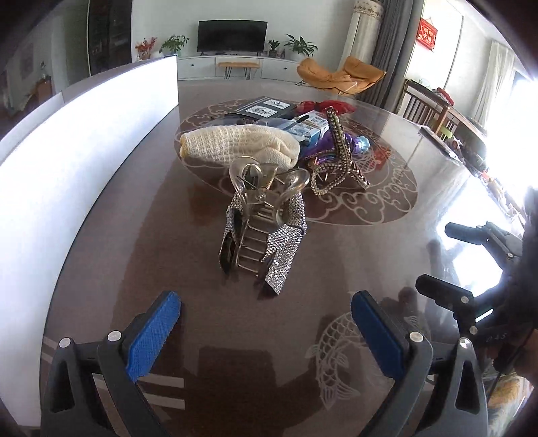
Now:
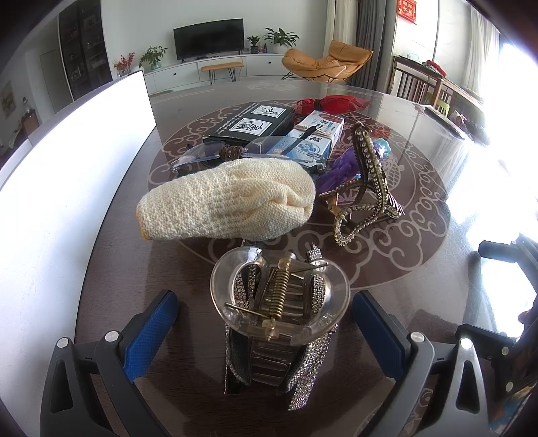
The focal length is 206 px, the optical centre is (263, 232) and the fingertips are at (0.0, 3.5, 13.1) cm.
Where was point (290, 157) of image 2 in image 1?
[286, 131]
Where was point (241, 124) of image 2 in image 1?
[254, 108]
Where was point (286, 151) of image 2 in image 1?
[285, 129]
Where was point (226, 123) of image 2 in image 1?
[242, 107]
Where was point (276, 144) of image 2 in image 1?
[278, 125]
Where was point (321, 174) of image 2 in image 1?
[307, 146]
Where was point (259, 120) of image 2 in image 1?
[268, 108]
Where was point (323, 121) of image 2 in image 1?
[318, 118]
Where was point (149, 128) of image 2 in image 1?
[173, 104]
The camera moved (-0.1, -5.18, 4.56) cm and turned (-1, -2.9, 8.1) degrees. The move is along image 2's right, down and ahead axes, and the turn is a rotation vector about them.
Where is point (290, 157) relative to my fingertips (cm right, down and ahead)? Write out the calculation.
Match in image 1: (286, 131)
Lens distortion: too large to triangulate
Estimated depth ≈ 14.3 cm
Right of the camera ≈ 2.0 cm
Down from the camera ≈ -5.5 cm
From the fingertips = (right, down, depth) - fingertips = (2.0, -5.5, 14.3) - (0.0, 3.5, 13.1) = (2.0, -9.0, 1.2) cm
Between the fingers? no
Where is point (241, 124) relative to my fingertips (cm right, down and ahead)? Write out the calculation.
Match in image 1: (254, 108)
Lens distortion: too large to triangulate
Estimated depth ≈ 16.7 cm
Right of the camera ≈ -2.0 cm
Down from the camera ≈ -9.8 cm
From the fingertips = (right, down, depth) - fingertips = (-2.0, -9.8, 16.7) - (0.0, 3.5, 13.1) = (-2.0, -13.3, 3.6) cm
Between the fingers? no
